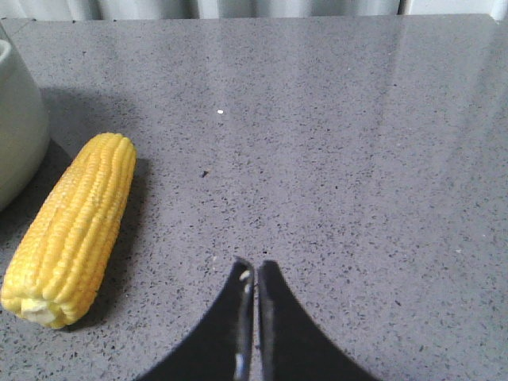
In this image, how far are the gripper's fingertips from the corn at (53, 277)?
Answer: Around 149 millimetres.
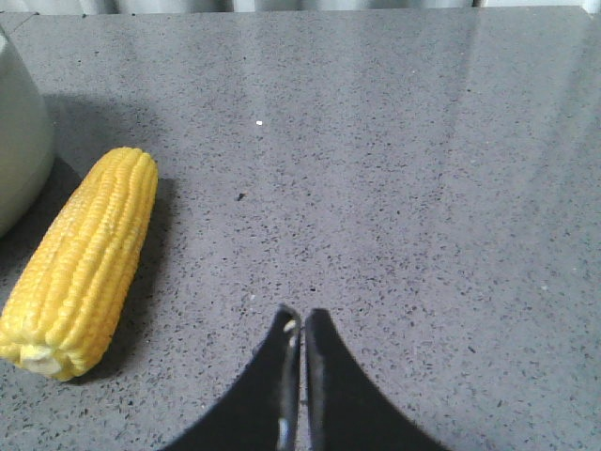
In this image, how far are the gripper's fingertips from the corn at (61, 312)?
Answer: Around 148 millimetres.
